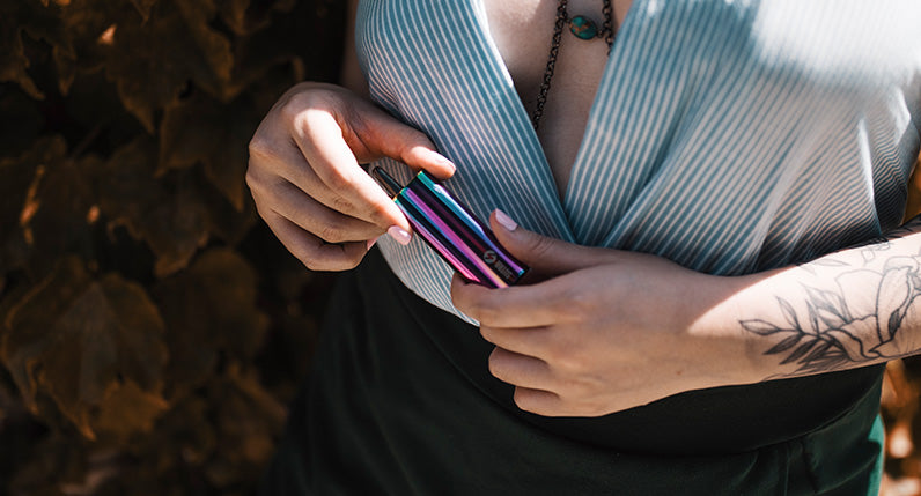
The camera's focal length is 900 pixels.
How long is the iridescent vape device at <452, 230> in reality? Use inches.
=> approximately 3.5 in
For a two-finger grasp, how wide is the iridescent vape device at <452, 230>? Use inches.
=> approximately 1.0 in
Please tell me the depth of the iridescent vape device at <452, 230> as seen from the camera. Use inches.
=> approximately 17.4 in
